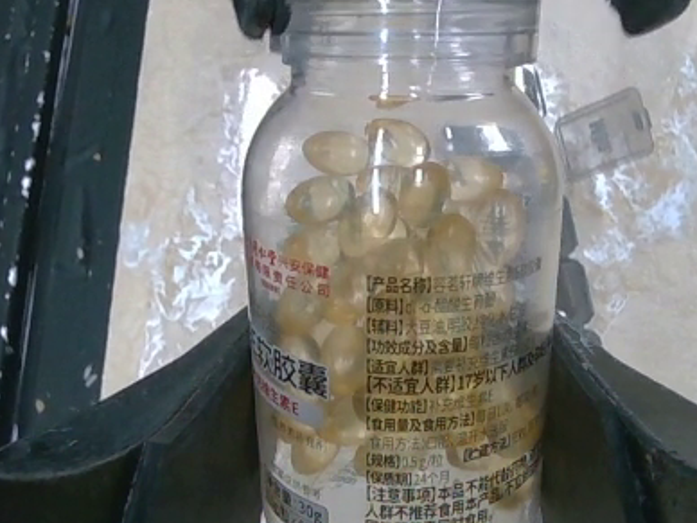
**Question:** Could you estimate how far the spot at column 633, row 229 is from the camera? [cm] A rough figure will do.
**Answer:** Approx. 30 centimeters

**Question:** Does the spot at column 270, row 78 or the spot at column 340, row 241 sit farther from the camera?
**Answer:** The spot at column 270, row 78

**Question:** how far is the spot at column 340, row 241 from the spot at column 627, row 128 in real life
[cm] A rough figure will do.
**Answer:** Approx. 22 centimeters

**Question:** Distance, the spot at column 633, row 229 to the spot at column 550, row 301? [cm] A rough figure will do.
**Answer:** Approx. 21 centimeters

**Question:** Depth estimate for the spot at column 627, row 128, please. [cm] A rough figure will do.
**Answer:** Approx. 27 centimeters

